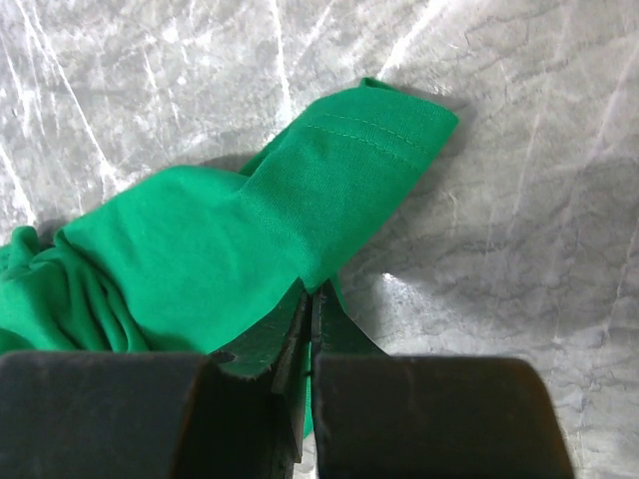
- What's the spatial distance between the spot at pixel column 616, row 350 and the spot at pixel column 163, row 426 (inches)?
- Roughly 5.6 inches.
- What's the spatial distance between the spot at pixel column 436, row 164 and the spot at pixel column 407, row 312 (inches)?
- Roughly 2.4 inches.
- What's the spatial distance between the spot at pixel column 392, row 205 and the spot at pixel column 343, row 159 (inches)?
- Roughly 0.9 inches.
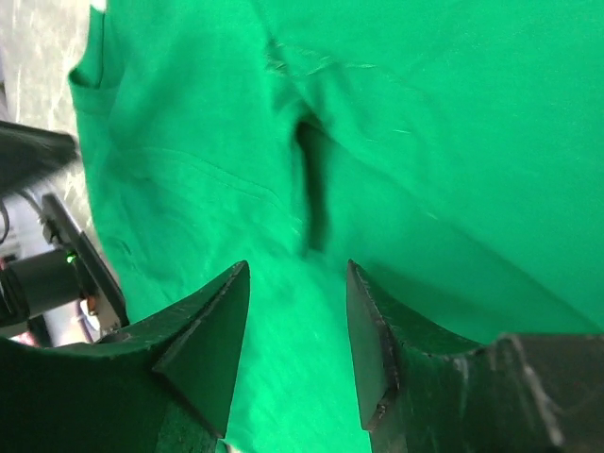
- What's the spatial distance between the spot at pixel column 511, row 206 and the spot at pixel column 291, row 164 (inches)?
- Roughly 3.3 inches.
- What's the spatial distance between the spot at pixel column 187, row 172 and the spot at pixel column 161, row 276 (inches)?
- Roughly 4.4 inches.
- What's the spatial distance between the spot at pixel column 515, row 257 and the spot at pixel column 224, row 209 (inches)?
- Roughly 5.8 inches.
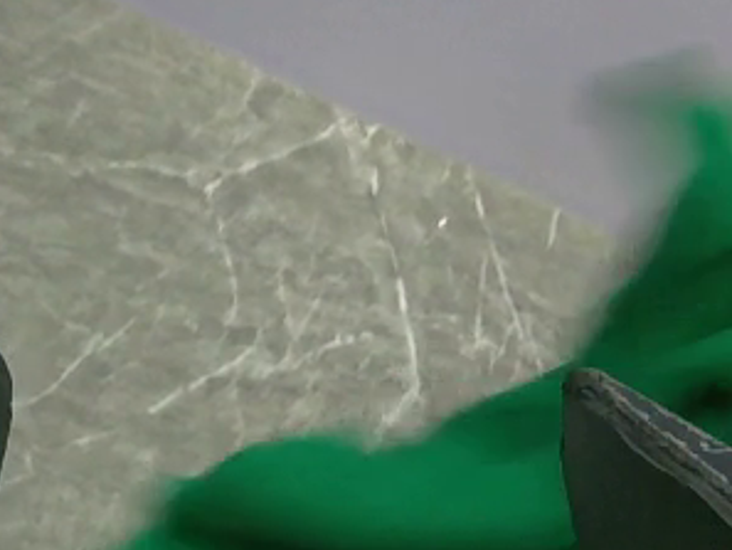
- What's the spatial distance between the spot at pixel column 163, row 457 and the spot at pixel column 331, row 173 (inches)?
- Roughly 11.3 inches.
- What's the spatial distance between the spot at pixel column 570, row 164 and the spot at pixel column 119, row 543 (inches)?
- Roughly 20.2 inches.
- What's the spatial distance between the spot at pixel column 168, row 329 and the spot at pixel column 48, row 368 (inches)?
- Roughly 3.0 inches.
